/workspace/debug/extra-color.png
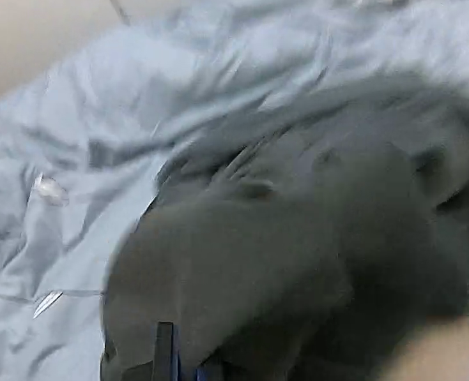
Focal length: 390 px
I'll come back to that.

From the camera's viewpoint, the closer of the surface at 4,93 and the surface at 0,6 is the surface at 0,6.
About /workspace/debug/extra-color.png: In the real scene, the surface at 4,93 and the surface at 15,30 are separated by three hundred four millimetres, point to point.
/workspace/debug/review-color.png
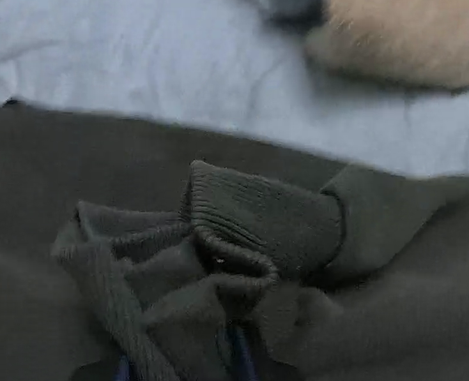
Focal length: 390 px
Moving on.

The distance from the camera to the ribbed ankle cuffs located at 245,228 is one hundred twenty-five millimetres.
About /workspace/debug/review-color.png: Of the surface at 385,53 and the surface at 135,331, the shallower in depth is the surface at 135,331.
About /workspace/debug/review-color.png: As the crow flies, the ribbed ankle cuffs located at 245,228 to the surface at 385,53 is one hundred fifty-seven millimetres.
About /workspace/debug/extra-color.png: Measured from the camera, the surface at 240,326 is one hundred four millimetres away.
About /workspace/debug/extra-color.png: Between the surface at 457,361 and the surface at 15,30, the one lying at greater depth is the surface at 15,30.
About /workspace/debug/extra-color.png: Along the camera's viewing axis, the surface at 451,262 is two hundred nine millimetres out.
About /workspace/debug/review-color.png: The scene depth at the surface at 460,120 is two hundred thirty-six millimetres.
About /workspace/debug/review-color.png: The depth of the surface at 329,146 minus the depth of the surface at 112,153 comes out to forty-three millimetres.
